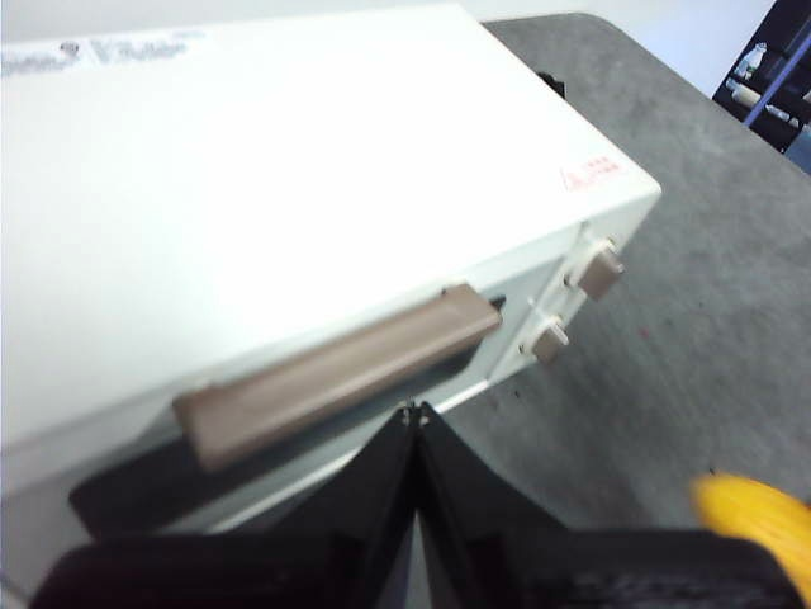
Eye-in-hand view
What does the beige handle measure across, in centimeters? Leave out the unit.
2.5

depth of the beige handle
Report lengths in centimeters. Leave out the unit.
20.0

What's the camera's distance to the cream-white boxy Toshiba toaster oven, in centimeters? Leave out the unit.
24.5

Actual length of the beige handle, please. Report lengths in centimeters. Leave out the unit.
13.2

